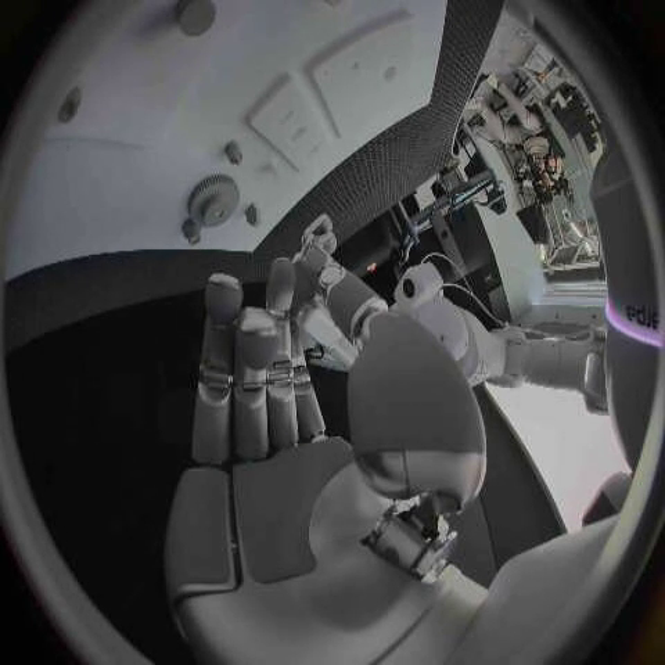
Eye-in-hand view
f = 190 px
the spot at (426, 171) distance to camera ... 41 cm
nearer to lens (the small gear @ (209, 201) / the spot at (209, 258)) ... the small gear @ (209, 201)
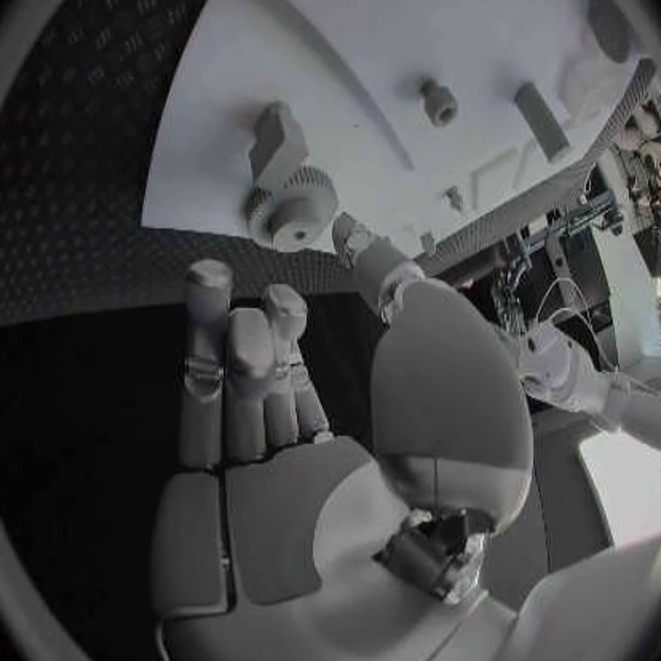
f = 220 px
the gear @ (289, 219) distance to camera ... 11 cm
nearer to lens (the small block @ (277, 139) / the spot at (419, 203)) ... the small block @ (277, 139)
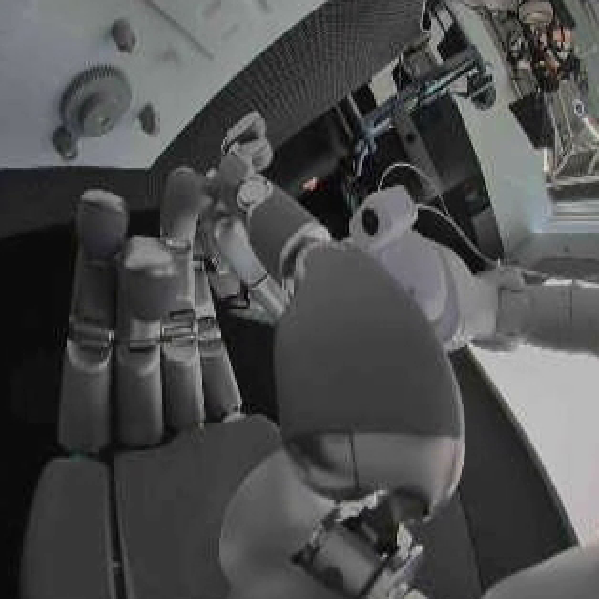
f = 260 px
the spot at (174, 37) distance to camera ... 14 cm
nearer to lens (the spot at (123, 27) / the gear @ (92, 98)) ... the spot at (123, 27)
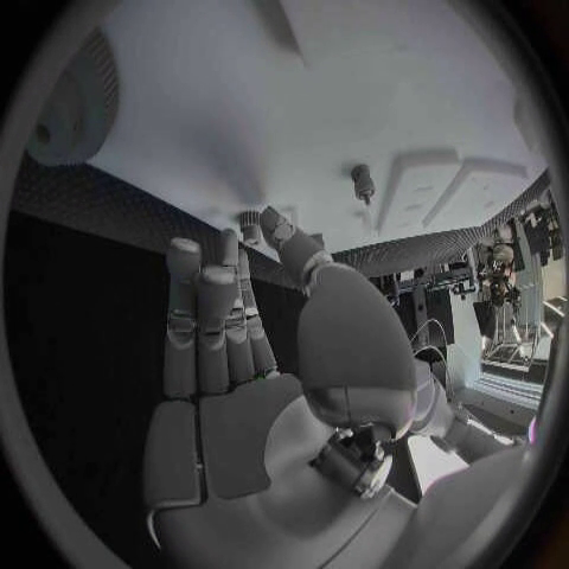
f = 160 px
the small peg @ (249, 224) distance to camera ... 13 cm
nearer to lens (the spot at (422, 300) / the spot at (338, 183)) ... the spot at (338, 183)
